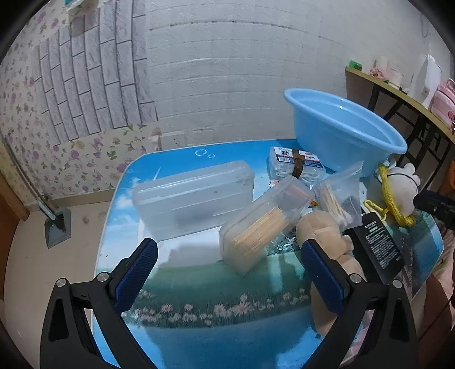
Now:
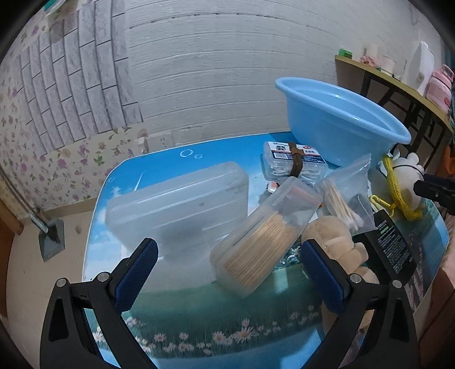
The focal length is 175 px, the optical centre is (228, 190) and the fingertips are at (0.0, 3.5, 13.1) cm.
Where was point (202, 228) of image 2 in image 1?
[213, 213]
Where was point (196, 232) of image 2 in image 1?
[207, 217]
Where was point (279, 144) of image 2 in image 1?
[284, 150]
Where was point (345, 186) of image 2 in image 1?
[338, 188]
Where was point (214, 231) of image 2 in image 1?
[223, 217]
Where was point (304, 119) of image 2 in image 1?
[309, 129]
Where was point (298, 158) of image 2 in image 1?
[299, 162]
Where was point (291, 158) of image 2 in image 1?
[292, 162]
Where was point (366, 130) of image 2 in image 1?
[362, 141]
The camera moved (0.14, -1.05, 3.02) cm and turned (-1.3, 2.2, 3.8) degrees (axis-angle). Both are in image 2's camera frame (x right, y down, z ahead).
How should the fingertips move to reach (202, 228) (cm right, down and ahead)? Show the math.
Match in image 1: (213, 213)
Lens distortion: small
Without the rotation = (213, 213) rotated by (1.3, -2.2, -3.8) degrees = (208, 210)
Parallax in y = 210 − 228 = -18 px
Pixels from centre = 210 − 190 = 20 px
Depth = (focal length × move down − pixels from centre × move ahead) ÷ parallax = (175 × (-1.05) − 20 × 3.02) ÷ (-18) = (-183.75 − 60.4) ÷ (-18) = -244.15 ÷ (-18) = 13.6 cm
Right of the camera = (x − centre x) × depth ÷ focal length = (202 − 228) × 13.6 ÷ 175 = -2.0 cm
Down from the camera = (y − centre y) × depth ÷ focal length = (228 − 190) × 13.6 ÷ 175 = 3.0 cm
From the fingertips = (right, down, depth) − fingertips = (-2.0, 3.0, 13.6) − (0.0, 3.5, 13.1) = (-2.0, -0.5, 0.5) cm
Between the fingers? maybe
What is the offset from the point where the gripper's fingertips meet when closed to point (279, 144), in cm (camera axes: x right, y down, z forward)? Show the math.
Match in image 1: (284, 150)
Lens distortion: small
Without the rotation = (284, 150) rotated by (1.3, -2.2, -3.8) degrees = (274, 143)
Parallax in x = 274 − 279 = -5 px, too small to triangulate
Depth ≈ 21.9 cm
Right of the camera ≈ 6.8 cm
Down from the camera ≈ -6.0 cm
From the fingertips = (right, down, depth) − fingertips = (6.8, -6.0, 21.9) − (0.0, 3.5, 13.1) = (6.8, -9.5, 8.8) cm
Between the fingers? no
